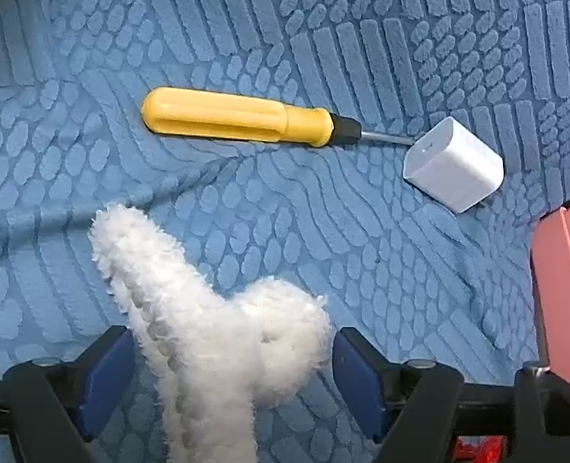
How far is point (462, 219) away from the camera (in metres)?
0.310

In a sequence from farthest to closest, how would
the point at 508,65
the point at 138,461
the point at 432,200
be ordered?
the point at 432,200
the point at 508,65
the point at 138,461

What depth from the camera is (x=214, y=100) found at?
0.735 feet

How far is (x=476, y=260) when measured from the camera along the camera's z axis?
11.67 inches

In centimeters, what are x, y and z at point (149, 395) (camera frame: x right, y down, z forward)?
(-4.5, 5.6, 16.8)

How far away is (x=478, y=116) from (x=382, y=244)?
0.329 ft

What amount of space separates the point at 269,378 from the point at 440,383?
2.52 inches

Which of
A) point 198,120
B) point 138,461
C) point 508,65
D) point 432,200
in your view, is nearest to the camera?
point 138,461

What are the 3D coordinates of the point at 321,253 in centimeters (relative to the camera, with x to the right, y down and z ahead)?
(1.7, 1.0, 23.9)

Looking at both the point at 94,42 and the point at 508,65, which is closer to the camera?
the point at 94,42

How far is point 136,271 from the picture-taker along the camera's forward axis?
0.498 feet

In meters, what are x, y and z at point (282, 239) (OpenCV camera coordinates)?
(-0.001, 0.004, 0.228)

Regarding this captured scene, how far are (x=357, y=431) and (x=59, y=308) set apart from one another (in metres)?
0.127

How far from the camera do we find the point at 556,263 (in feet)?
1.055

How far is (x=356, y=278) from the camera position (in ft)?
0.804

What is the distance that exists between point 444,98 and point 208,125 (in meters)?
0.141

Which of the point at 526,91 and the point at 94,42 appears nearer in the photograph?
the point at 94,42

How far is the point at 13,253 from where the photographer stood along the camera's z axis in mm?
162

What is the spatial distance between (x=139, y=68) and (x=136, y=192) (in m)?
0.072

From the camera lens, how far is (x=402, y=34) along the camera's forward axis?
0.258 meters

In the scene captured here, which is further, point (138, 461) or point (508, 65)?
point (508, 65)

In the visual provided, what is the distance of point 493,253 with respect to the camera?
31.2 cm

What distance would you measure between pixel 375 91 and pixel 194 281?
181mm
